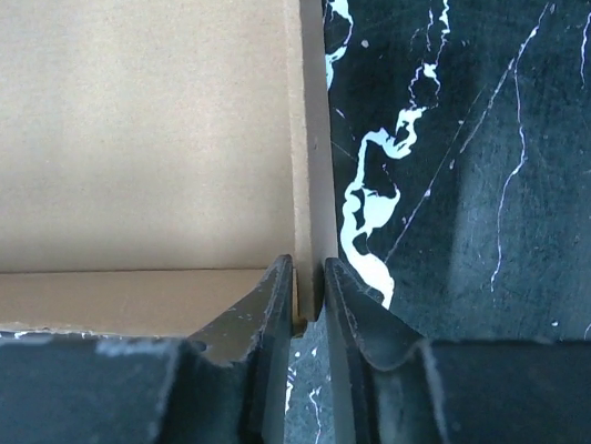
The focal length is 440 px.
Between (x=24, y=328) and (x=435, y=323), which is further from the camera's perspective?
(x=435, y=323)

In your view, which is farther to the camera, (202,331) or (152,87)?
(152,87)

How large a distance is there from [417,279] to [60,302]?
151mm

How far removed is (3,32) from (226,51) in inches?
4.39

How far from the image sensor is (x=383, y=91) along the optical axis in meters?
0.175

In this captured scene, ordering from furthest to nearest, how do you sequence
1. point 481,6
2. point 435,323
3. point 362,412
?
point 435,323
point 481,6
point 362,412

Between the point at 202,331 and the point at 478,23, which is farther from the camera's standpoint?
the point at 478,23

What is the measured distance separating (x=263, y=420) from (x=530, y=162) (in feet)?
0.499

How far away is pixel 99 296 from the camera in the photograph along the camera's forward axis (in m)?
0.187

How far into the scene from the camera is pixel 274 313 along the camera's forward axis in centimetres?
9.5

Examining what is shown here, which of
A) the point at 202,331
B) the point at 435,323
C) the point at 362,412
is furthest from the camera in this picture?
the point at 435,323

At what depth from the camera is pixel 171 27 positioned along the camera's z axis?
0.616 ft

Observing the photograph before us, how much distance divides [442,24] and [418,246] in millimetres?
90

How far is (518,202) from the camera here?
6.73 inches

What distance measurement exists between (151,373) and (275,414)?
57mm

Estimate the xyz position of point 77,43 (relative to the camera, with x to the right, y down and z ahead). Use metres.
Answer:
(-0.100, -0.081, 0.199)

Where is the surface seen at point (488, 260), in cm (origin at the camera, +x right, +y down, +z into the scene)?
(8.0, 1.6, 17.7)

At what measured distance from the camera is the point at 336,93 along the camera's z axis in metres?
0.179

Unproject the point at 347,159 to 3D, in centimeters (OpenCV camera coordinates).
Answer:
(2.2, -2.7, 18.3)

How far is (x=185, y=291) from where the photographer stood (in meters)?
0.184

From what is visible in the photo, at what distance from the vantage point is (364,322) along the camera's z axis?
8.9cm

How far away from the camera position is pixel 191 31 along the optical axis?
0.612 feet
